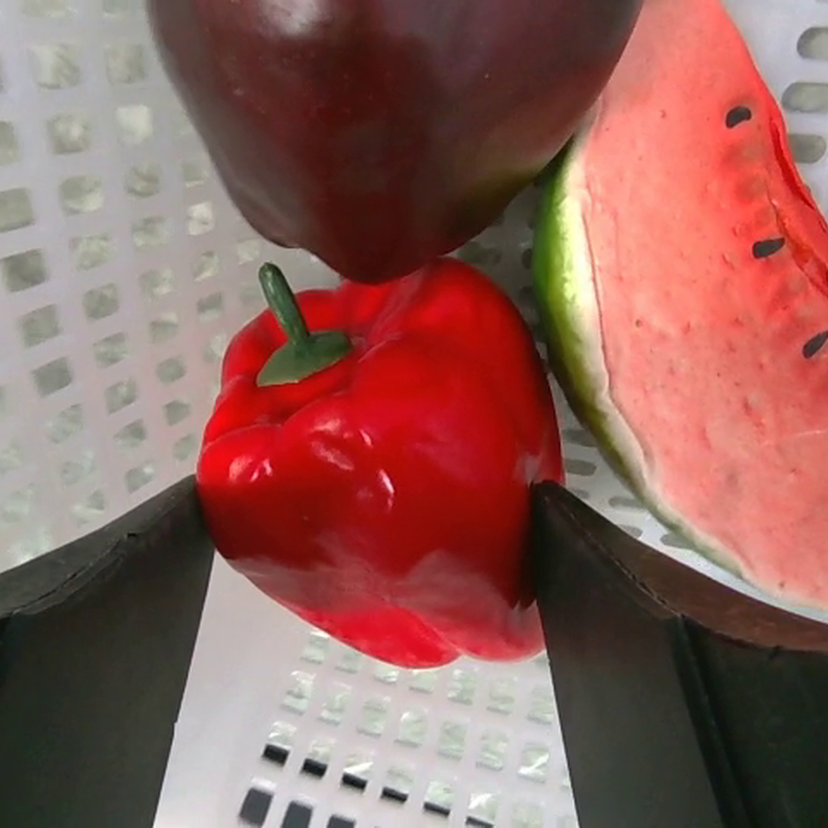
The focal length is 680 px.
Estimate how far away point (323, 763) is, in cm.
16.7
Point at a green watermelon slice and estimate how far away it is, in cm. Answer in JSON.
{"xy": [754, 401], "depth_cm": 13.3}
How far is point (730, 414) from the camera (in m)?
0.133
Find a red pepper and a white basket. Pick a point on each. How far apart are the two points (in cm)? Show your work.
Red pepper: pixel (378, 444), depth ≈ 11.2 cm
White basket: pixel (45, 257), depth ≈ 11.8 cm
Offset in the image plane ≈ 6.7 cm
Depth offset = 11.8 - 11.2 = 0.6 cm
Total distance = sqrt(offset in the image plane^2 + depth offset^2) = sqrt(6.7^2 + 0.6^2) = 6.7 cm
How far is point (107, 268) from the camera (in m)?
0.130
